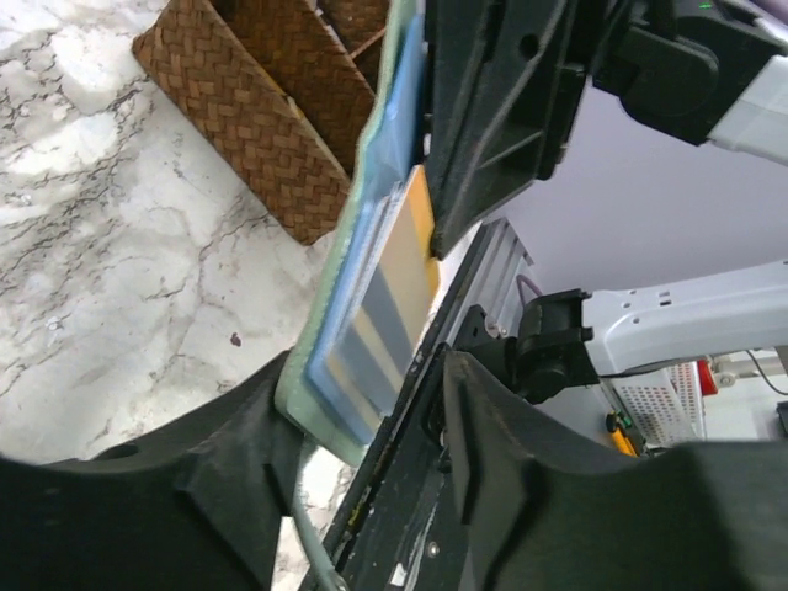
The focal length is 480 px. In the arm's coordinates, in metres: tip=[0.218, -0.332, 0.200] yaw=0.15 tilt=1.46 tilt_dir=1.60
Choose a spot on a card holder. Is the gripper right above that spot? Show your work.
Card holder: at (367, 297)
Spot straight below the gripper: (374, 363)
Offset right in the picture ≈ -0.017 m
Offset up in the picture ≈ 0.011 m
Picture right, in the arm's axes = (cos(yaw), sin(yaw)) = (cos(0.15), sin(0.15)) = (0.989, 0.149)
Picture up, in the arm's axes = (-sin(yaw), cos(yaw)) = (-0.149, 0.989)
Move = offset right · picture right + offset up · picture up = -0.017 · (0.989, 0.149) + 0.011 · (-0.149, 0.989) = (-0.018, 0.008) m
New position = tip + move = (0.218, -0.332) + (-0.018, 0.008) = (0.200, -0.324) m
Distance to move = √((-0.018)² + 0.008²) = 0.01970 m
Lined up (within 0.02 m)? 0.01970 < 0.02, so yes
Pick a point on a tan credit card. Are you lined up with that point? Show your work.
Tan credit card: at (419, 227)
Spot straight below the gripper: (374, 363)
Offset right in the picture ≈ 0.003 m
Offset up in the picture ≈ 0.046 m
Picture right, in the arm's axes = (cos(yaw), sin(yaw)) = (cos(0.15), sin(0.15)) = (0.989, 0.149)
Picture up, in the arm's axes = (-sin(yaw), cos(yaw)) = (-0.149, 0.989)
Move = offset right · picture right + offset up · picture up = 0.003 · (0.989, 0.149) + 0.046 · (-0.149, 0.989) = (-0.004, 0.046) m
New position = tip + move = (0.218, -0.332) + (-0.004, 0.046) = (0.214, -0.286) m
Distance to move = √((-0.004)² + 0.046²) = 0.046 m
Lined up (within 0.02 m)? 0.046 ≥ 0.02, so no
